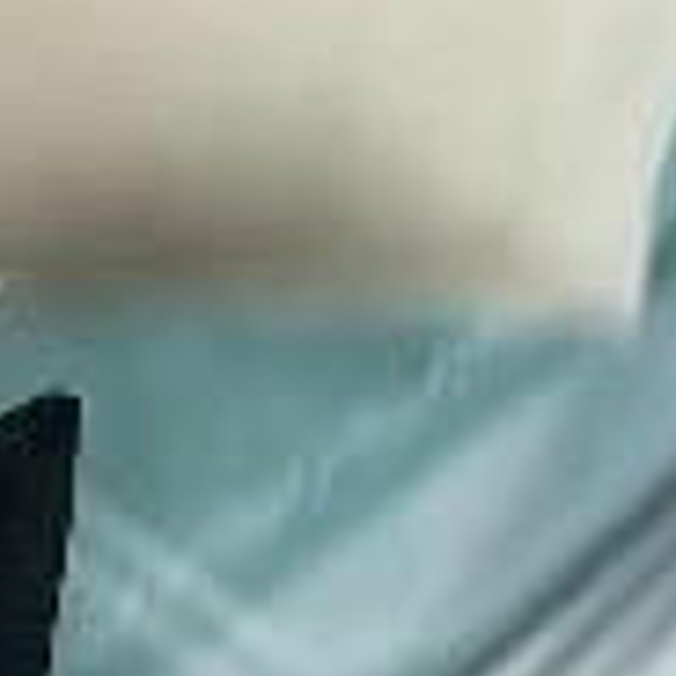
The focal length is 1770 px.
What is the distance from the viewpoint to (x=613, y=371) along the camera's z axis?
1.189 feet

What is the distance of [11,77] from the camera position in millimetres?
228

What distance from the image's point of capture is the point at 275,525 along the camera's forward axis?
0.30 m

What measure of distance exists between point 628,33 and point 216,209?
10.0 centimetres

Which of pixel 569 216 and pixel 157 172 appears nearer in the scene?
pixel 157 172

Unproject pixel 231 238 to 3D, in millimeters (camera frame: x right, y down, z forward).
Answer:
(-16, -15, 268)

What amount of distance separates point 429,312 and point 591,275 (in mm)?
47

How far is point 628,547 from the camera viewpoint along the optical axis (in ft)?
1.29

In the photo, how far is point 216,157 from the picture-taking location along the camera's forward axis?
26.0 cm

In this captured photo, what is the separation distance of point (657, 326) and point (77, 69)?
0.561ft

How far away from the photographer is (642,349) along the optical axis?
368 millimetres

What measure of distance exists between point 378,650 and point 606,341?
3.01 inches

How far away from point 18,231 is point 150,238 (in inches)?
0.92

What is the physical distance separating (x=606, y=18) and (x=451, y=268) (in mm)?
54

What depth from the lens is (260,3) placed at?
25.5cm

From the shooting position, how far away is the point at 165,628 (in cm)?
29.2

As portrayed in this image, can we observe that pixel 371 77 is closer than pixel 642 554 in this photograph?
Yes

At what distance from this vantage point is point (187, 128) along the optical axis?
0.832ft

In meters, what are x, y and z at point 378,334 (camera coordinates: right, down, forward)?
(0.007, -0.001, 0.303)

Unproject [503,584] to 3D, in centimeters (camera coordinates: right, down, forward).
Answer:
(3.4, 5.0, 36.2)

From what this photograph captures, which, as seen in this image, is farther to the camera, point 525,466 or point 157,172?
point 525,466
